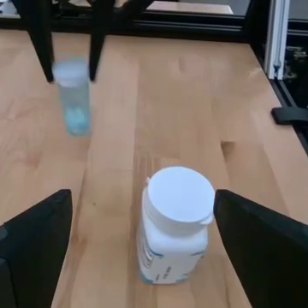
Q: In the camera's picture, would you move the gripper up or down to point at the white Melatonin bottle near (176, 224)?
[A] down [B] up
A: A
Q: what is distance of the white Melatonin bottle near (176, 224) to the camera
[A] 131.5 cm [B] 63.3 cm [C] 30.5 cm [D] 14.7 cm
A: D
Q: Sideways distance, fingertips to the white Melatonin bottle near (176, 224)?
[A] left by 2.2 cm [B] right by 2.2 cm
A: B
